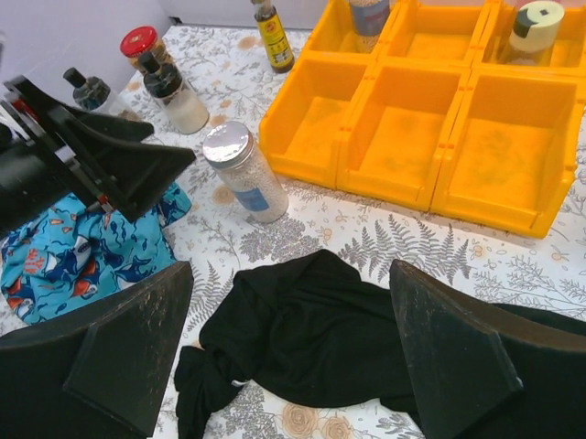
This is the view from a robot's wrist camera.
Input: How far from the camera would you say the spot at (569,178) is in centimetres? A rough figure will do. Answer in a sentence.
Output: I'd say 35 centimetres.
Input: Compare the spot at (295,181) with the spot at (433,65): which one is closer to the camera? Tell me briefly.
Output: Closer: the spot at (433,65)
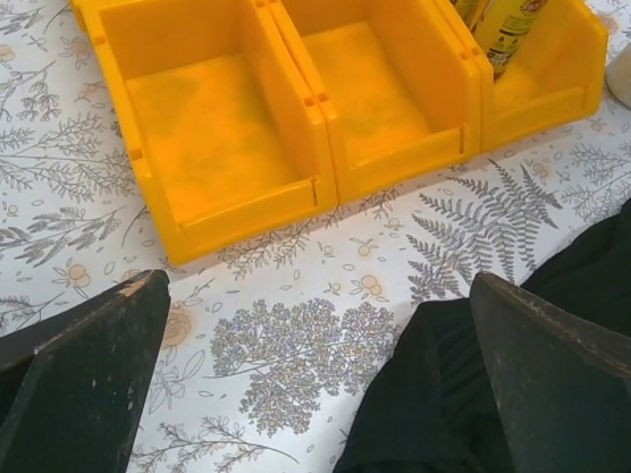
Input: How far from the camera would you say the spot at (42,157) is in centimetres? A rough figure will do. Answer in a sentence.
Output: I'd say 38 centimetres.
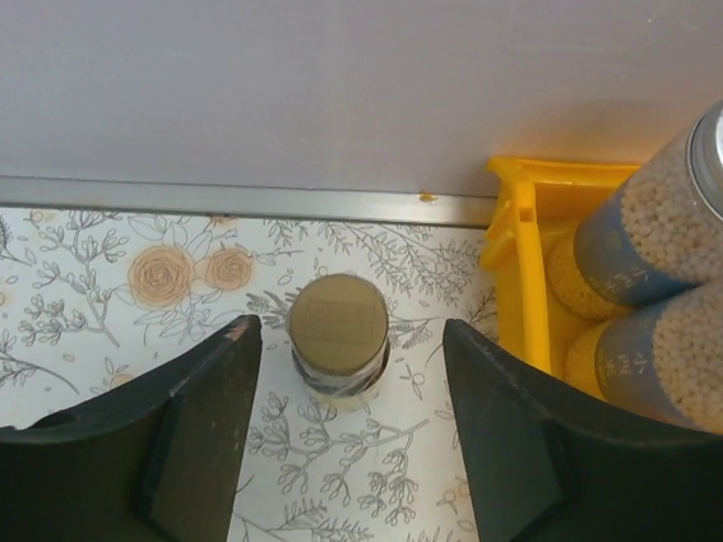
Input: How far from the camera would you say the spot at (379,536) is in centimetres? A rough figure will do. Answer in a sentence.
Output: I'd say 26 centimetres.
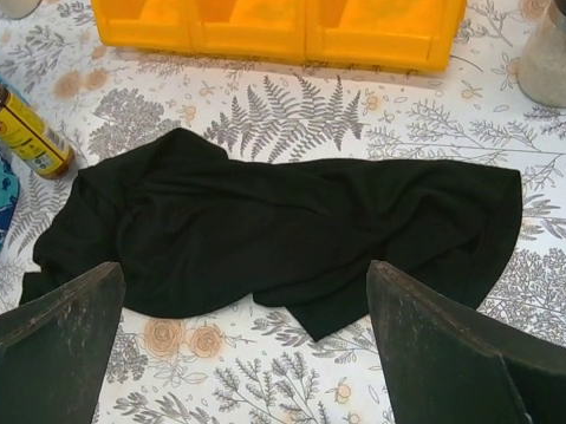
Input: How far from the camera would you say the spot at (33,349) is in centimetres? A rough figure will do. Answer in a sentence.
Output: I'd say 8 centimetres.
